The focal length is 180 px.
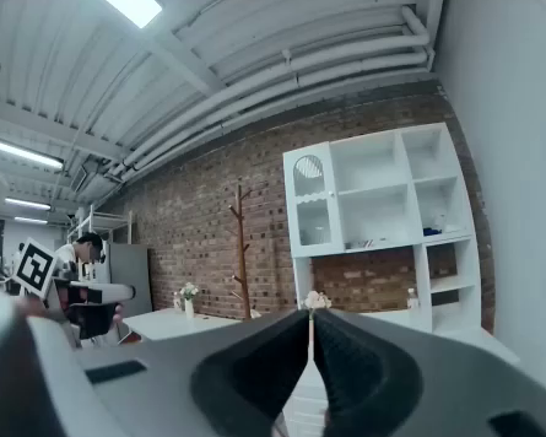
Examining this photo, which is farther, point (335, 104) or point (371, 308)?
point (335, 104)

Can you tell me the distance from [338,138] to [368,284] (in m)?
1.12

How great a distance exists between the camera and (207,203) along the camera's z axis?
188.6 cm

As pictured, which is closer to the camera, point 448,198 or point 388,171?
point 448,198

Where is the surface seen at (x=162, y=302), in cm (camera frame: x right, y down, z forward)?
(-141.1, 102.7, 211.4)

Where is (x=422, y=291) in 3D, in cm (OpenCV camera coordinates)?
(79.4, 40.7, 75.8)

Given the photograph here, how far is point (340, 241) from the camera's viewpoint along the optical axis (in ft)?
3.00

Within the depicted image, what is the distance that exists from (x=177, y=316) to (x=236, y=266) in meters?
0.87

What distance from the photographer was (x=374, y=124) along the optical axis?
1199mm

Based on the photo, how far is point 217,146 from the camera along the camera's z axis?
195.5 centimetres

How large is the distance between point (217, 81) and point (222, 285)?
192.9cm

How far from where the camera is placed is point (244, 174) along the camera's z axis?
1705 millimetres

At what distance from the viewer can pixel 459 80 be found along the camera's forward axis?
70.8 centimetres

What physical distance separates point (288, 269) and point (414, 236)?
90.2cm

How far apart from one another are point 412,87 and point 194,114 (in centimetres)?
191.8

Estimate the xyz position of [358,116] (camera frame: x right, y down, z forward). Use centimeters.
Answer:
(66.1, -83.8, 126.8)

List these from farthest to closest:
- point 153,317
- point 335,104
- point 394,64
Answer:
1. point 153,317
2. point 335,104
3. point 394,64

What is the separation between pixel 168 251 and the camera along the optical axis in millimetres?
2124

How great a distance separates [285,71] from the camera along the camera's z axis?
1.14 meters

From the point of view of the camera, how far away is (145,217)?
2512 mm

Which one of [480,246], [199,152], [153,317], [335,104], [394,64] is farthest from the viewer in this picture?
[199,152]

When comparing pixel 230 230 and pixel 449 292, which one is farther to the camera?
pixel 230 230

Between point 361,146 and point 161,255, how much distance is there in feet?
8.01
